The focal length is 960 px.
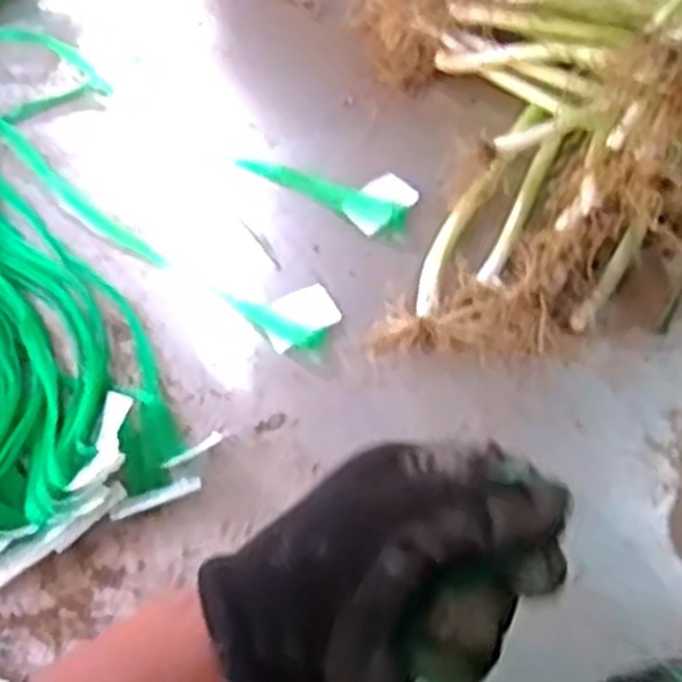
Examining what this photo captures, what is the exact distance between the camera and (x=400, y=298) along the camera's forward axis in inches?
30.60

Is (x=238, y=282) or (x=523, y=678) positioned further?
(x=238, y=282)

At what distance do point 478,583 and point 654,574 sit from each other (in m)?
0.366

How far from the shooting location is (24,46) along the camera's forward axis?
2.974 feet

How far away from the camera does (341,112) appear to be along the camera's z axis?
2.872 feet

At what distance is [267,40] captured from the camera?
3.010 ft

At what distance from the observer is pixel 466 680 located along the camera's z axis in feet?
1.232

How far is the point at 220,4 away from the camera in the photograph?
944 millimetres

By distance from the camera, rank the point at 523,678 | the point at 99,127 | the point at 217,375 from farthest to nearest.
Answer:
the point at 99,127, the point at 217,375, the point at 523,678

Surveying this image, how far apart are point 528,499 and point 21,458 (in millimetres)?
464

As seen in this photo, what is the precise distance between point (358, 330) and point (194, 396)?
0.138 metres

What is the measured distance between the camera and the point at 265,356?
2.509ft

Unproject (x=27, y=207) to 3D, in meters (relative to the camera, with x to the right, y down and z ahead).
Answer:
(-0.274, -0.116, 0.827)

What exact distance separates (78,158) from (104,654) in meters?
0.605

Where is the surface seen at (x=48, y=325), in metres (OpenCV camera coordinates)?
(-0.233, -0.013, 0.765)

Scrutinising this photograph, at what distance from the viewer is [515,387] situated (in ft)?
2.414

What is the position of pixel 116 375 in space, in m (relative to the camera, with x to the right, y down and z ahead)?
(-0.175, 0.026, 0.752)

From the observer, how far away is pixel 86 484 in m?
0.674

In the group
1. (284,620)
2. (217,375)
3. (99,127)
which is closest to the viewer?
(284,620)

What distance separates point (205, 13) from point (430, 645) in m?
0.747

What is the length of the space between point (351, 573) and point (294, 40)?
0.692 meters

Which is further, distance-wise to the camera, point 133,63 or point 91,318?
point 133,63

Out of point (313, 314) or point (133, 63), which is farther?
point (133, 63)
